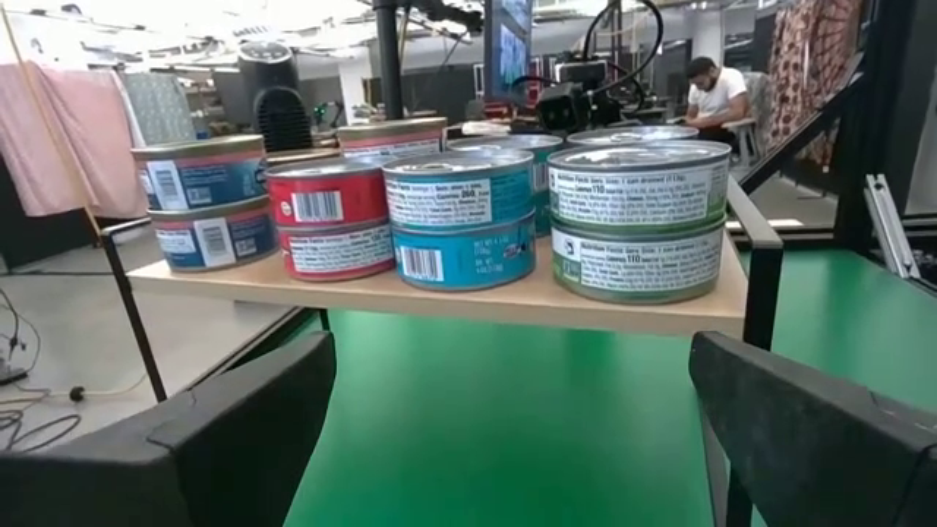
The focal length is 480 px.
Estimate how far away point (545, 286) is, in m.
0.250
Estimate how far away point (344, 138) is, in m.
0.350
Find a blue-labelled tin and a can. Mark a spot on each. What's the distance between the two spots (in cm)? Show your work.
Blue-labelled tin: at (466, 261), depth ≈ 24.7 cm
Can: at (199, 174), depth ≈ 30.6 cm
Offset across the image ≈ 18.3 cm
Depth offset = 30.6 - 24.7 = 5.9 cm
Distance = sqrt(offset across the image^2 + depth offset^2) = sqrt(18.3^2 + 5.9^2) = 19.2 cm
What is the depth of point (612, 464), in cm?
32.1
